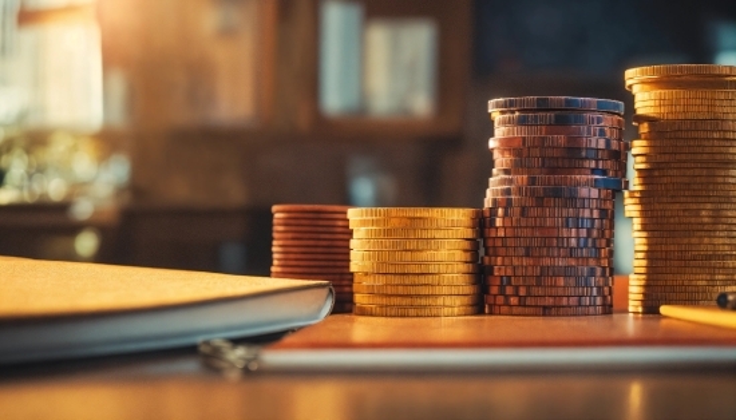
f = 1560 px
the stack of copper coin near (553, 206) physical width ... 2.2 cm.
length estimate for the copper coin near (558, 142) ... 2.4 cm.
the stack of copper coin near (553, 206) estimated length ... 3.8 cm.
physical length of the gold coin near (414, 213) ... 2.3 cm.
